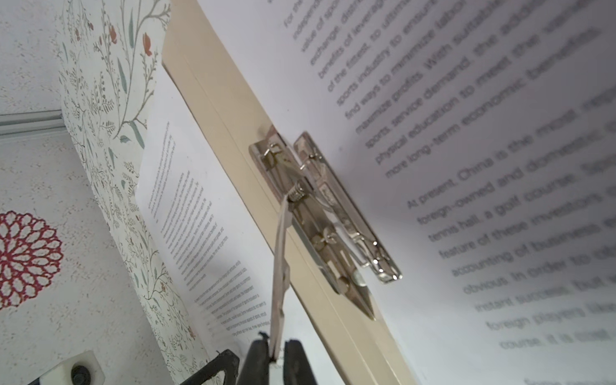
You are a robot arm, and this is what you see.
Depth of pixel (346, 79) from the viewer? Approximately 4.3 inches.
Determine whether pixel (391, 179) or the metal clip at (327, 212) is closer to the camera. Pixel (391, 179), by the look of it.
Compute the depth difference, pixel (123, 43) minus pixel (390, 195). About 4.9 inches.
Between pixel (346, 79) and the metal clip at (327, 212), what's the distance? It's about 2.2 inches.
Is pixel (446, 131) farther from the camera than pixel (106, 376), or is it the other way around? I'd go with pixel (106, 376).
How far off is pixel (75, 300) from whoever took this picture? About 19.7 inches from the camera.
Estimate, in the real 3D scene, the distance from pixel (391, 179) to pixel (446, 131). Roughly 1.0 inches.
